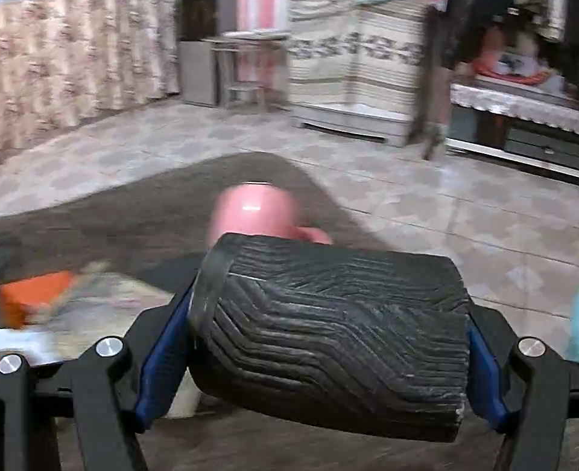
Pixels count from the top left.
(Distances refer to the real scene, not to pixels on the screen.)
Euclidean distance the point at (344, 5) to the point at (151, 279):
1.86 m
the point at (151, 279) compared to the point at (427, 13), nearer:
The point at (151, 279)
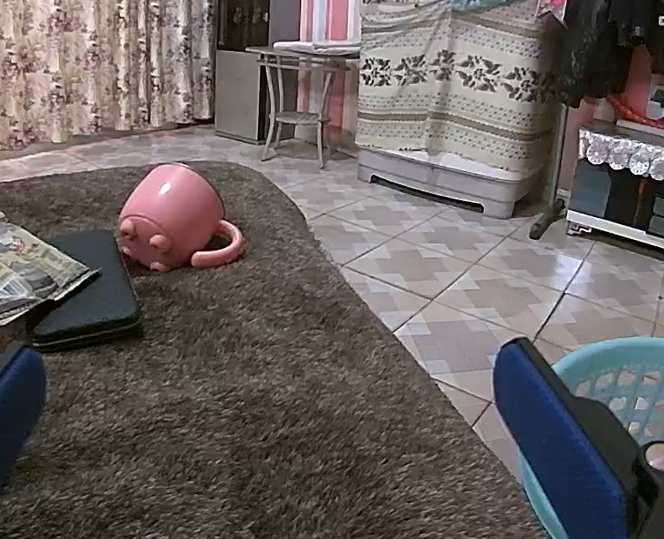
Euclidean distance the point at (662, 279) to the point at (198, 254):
1.73 m
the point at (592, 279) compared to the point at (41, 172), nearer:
The point at (592, 279)
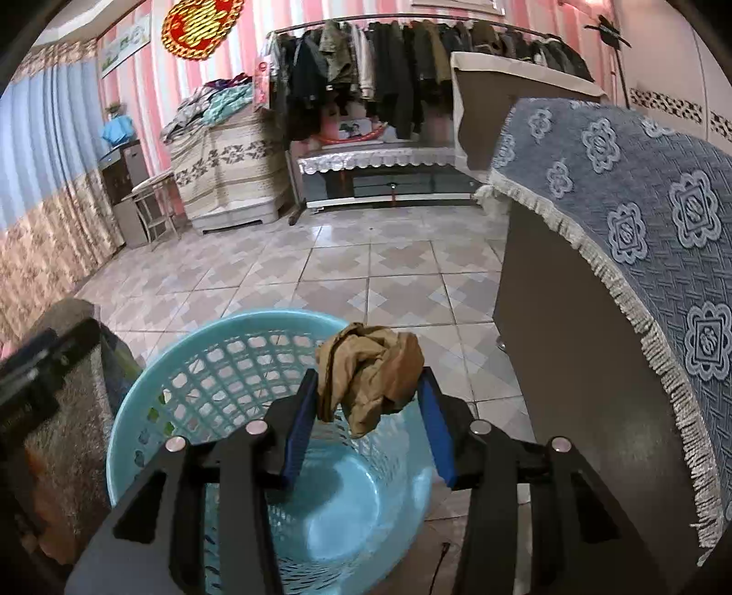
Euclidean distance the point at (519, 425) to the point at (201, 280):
1.53 m
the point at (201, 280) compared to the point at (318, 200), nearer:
The point at (201, 280)
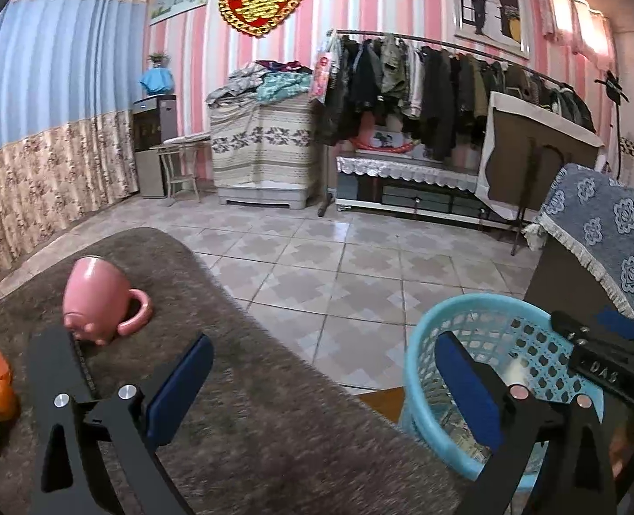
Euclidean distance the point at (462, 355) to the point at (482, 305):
0.26 m
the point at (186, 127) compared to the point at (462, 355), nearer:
The point at (462, 355)
